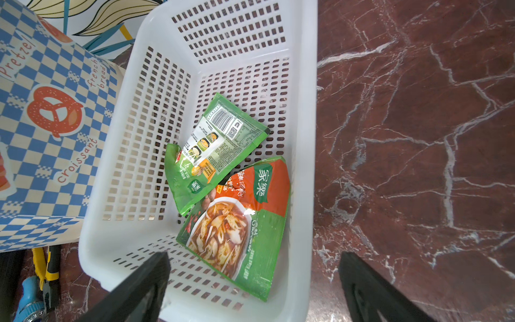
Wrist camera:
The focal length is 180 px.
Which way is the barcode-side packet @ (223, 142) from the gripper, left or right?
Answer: left
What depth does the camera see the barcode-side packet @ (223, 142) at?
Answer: 0.277 m
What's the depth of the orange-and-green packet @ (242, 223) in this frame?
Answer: 0.195 m
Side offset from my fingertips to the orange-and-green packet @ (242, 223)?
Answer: 0.013 m left
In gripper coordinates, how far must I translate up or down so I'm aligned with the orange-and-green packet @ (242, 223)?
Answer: 0.058 m down
